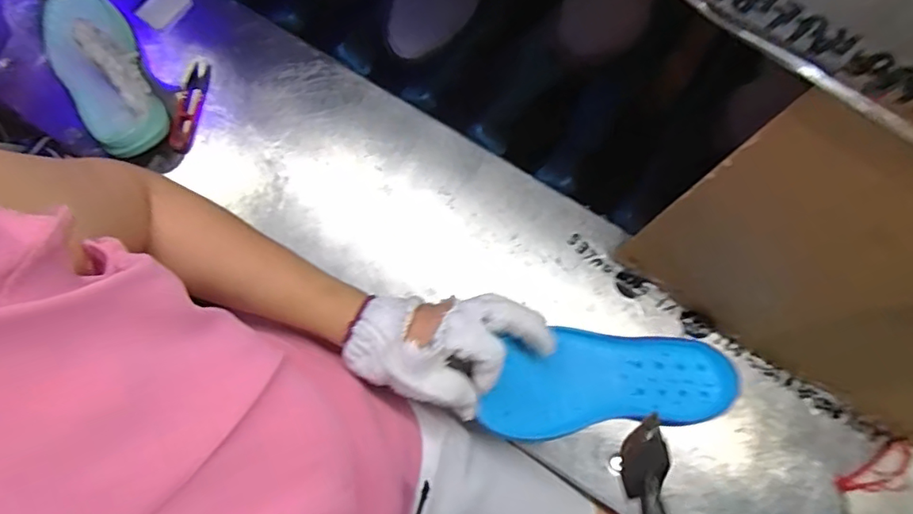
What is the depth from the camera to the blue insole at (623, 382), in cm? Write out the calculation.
Opposite edges: (478, 400), (737, 372)
Real span across the view ~ 22.9 cm
Span in the image = sqrt((737 - 478)**2 + (400 - 372)**2) = 261 px
Focal length ~ 550 px
Distance from the camera = focal length * real span / span in the image = 550 * 22.9 / 261 = 48.3 cm
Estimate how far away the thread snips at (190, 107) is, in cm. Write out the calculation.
Opposite edges: (201, 59), (175, 152)
Real span across the view ~ 10.3 cm
Span in the image = sqrt((201 - 175)**2 + (152 - 59)**2) = 97 px
Distance from the camera = focal length * real span / span in the image = 550 * 10.3 / 97 = 58.4 cm
